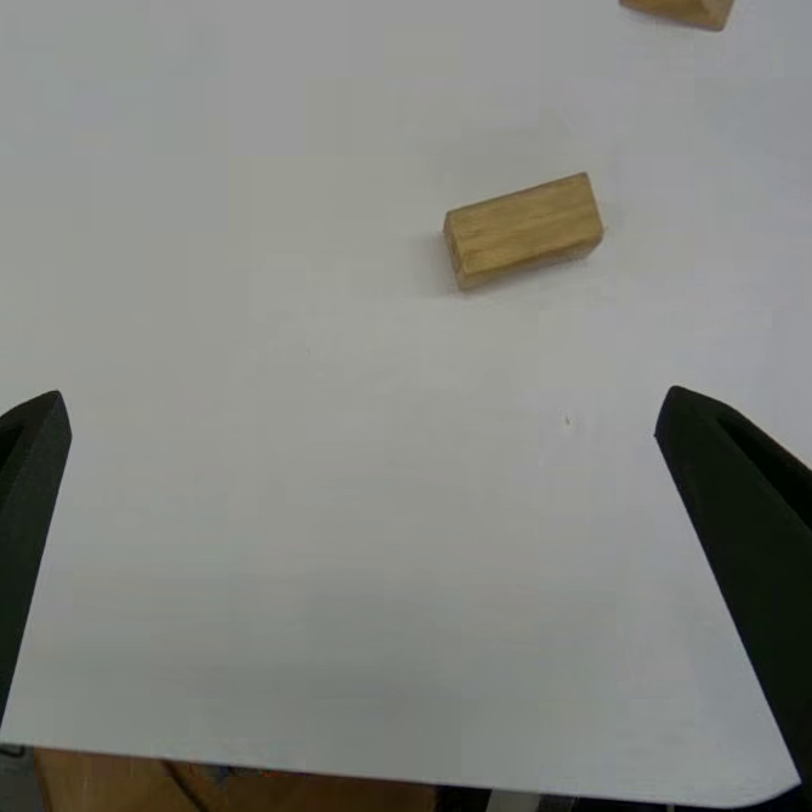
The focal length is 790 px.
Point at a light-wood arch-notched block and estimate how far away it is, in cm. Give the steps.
Pixel: (523, 228)
Opposite edges: (448, 254), (598, 208)
Apparent span = sqrt((598 - 448)**2 + (254 - 208)**2) = 157 px
Physical span ~ 6.4 cm
Distance from the camera = focal length * physical span / apparent span = 790 * 6.4 / 157 = 32.2 cm
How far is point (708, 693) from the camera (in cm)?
34.2
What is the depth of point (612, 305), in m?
0.35
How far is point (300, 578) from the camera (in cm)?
36.3
